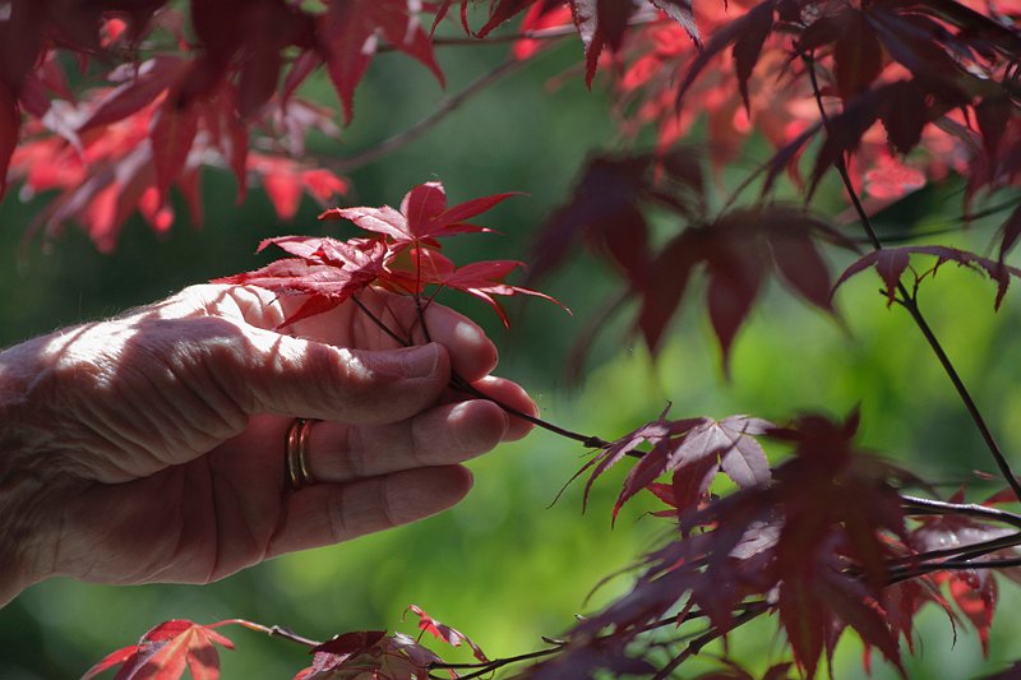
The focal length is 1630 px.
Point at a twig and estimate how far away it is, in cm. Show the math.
Pixel: (481, 396)
Edges: (351, 299), (604, 447)
Apparent size = √((604 − 351)² + (447 − 299)²) = 293 px
Real size ≈ 8.3 cm
Distance = focal length × real size / apparent size = 1630 × 8.3 / 293 = 46.2 cm
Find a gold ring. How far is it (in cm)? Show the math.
Pixel: (298, 453)
Edges: (296, 490), (299, 419)
Apparent size = √((299 − 296)² + (490 − 419)²) = 71 px
Real size ≈ 2.3 cm
Distance = focal length × real size / apparent size = 1630 × 2.3 / 71 = 52.8 cm
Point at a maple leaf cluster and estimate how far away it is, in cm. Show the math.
Pixel: (386, 257)
Edges: (215, 282), (518, 262)
Apparent size = √((518 − 215)² + (282 − 262)²) = 304 px
Real size ≈ 7.9 cm
Distance = focal length × real size / apparent size = 1630 × 7.9 / 304 = 42.4 cm
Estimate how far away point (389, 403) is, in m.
0.444
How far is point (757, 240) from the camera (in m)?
0.343
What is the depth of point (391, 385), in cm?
44.2
